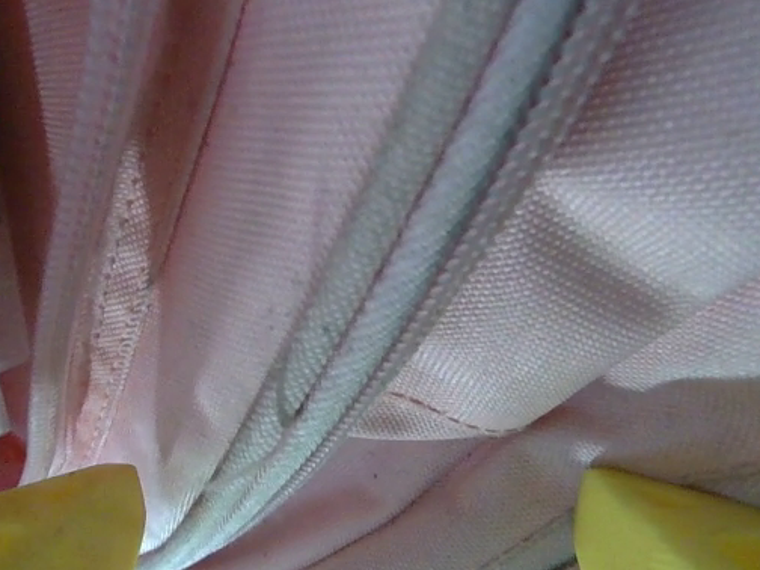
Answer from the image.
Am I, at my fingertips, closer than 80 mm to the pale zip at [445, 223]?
yes
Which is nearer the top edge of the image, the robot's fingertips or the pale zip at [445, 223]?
the pale zip at [445, 223]
